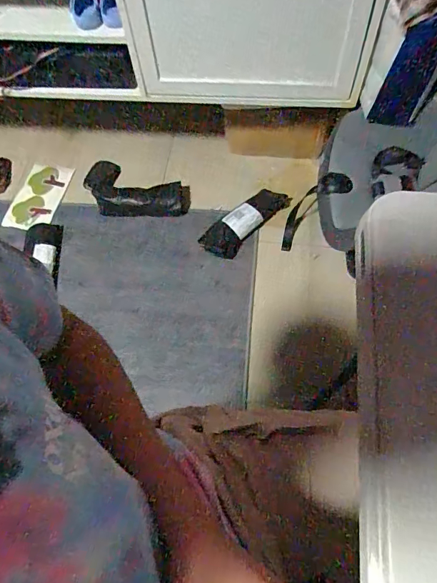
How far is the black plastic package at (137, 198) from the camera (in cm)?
127.9
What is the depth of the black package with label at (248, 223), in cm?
124.3
